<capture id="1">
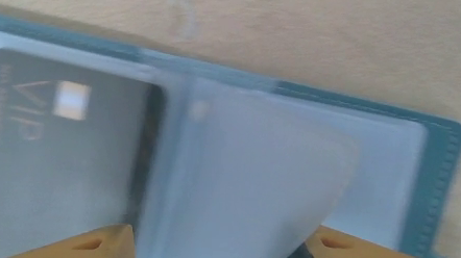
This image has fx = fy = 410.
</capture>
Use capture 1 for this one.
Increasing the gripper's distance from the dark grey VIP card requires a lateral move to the right.
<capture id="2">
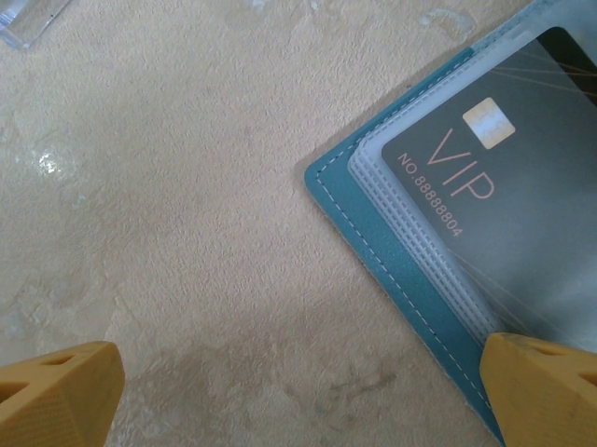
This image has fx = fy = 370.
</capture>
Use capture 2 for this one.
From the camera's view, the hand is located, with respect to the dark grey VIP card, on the left.
